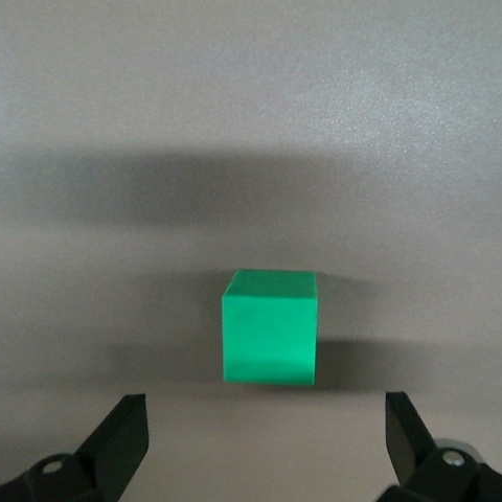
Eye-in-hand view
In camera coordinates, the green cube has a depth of 14.4 centimeters.
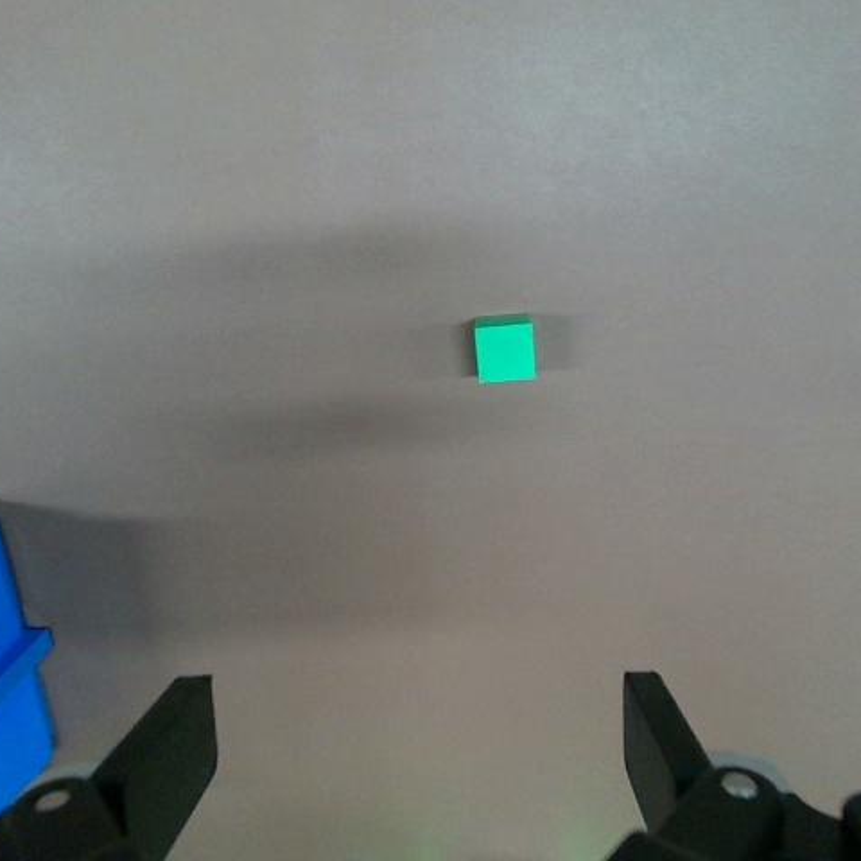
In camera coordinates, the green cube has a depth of 43.0 centimeters.
